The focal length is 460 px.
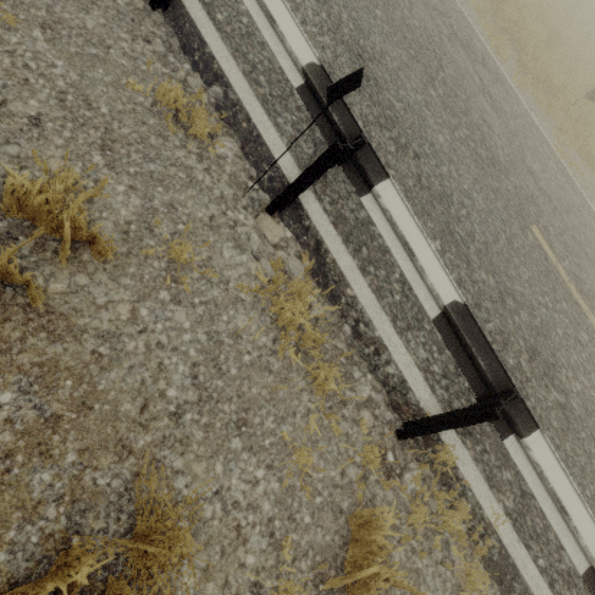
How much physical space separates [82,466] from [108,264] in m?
1.11

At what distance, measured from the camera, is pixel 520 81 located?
947 centimetres

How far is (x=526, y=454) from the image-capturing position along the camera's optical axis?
3267 mm

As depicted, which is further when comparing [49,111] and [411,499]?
[411,499]

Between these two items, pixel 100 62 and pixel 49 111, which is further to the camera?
pixel 100 62

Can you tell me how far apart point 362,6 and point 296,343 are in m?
4.79

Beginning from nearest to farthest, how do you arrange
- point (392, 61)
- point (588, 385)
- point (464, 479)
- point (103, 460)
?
1. point (103, 460)
2. point (464, 479)
3. point (588, 385)
4. point (392, 61)

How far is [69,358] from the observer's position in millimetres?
2485

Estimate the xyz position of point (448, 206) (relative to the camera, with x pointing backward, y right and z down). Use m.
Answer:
(-4.99, 1.68, -1.02)

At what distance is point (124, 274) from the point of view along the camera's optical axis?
2820 millimetres

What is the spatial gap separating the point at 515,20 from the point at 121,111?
1145 cm

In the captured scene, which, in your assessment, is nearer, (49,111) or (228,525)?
(228,525)

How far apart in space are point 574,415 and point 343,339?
116 inches

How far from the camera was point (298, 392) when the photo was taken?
3.23 metres

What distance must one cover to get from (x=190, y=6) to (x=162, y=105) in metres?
1.18

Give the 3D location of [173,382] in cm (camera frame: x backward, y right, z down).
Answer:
(-275, -71, 48)

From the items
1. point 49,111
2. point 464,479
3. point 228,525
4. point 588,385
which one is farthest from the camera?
point 588,385

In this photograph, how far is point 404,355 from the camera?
3.77 meters

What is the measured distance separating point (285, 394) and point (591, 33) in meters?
20.4

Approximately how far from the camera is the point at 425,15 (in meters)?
7.01

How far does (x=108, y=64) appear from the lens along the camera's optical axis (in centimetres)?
333

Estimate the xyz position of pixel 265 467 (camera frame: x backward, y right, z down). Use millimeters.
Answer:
(-2892, -185, 1019)

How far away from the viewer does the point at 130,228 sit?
9.69 feet
